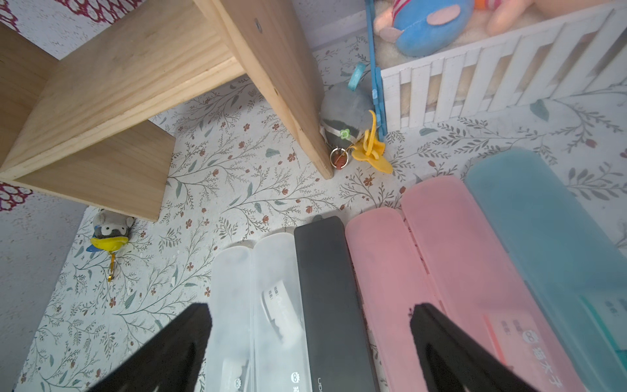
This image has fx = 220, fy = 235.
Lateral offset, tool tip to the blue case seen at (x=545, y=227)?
Right 0.242 metres
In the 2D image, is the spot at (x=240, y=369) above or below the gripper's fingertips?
Below
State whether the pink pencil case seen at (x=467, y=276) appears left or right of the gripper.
Right
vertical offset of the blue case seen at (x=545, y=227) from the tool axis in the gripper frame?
Down 0.044 metres
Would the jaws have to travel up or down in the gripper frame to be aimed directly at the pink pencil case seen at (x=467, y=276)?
Down
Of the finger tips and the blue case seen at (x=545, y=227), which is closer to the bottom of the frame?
The finger tips
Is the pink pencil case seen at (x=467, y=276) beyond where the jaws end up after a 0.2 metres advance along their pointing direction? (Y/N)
N
